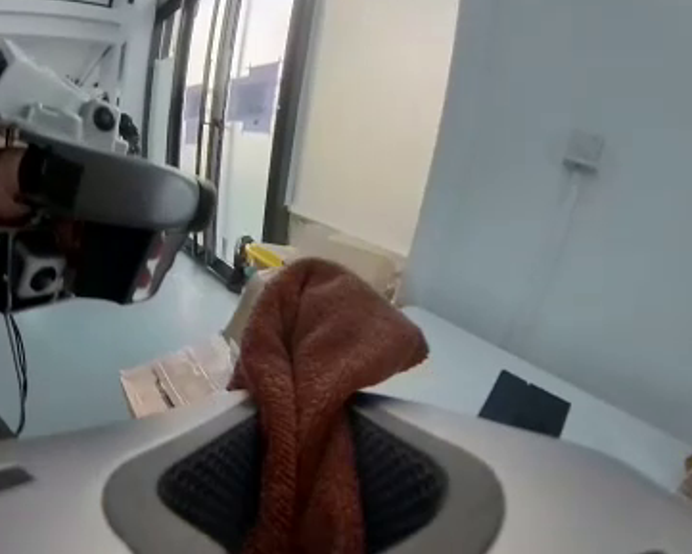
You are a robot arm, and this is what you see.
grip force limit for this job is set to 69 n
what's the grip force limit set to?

69 n

Is the point at column 526, row 403 more in the foreground than the surface at column 154, row 66?

Yes

What distance is the surface at column 439, row 186 from the camera at?

Approximately 29.4 inches

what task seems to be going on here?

picking up or moving a cloth

How far is the cloth at column 315, row 346 to the point at column 526, row 403?

Approximately 16.6 inches

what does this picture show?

a view from a gripper holding a reddish-brown cloth in a room with pale walls, with another piece of robotic equipment on the left.

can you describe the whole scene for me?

a grey and black gripper is pinching a fuzzy reddish-brown cloth in the foreground, and a dark-and-grey mechanical device sticks in from the left. behind them is a pale surface with a flat dark object on it, next to a light blue wall with a white fitting. tall dark-framed glass doors let in daylight at the back left.

How much distance separates the camera from the cloth at column 315, row 346?

Approximately 4.2 inches

